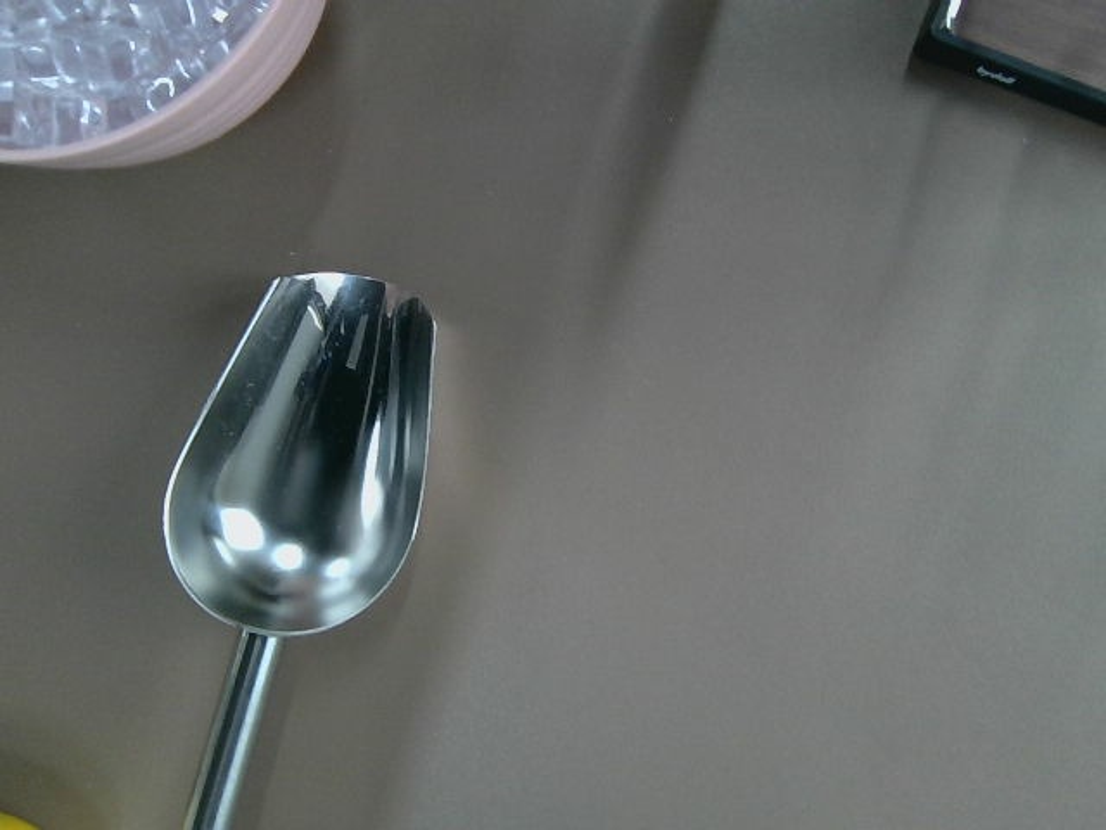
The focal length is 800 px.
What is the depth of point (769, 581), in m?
0.339
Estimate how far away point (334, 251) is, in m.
0.343
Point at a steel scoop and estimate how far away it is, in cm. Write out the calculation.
Position in the image: (313, 469)
Endpoints: (166, 493), (373, 601)
Size in the image = √((373 − 166)² + (601 − 493)²) = 233 px
Real size ≈ 8.9 cm
Distance = focal length × real size ÷ size in the image = 800 × 8.9 ÷ 233 = 30.6 cm
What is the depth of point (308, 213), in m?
0.343
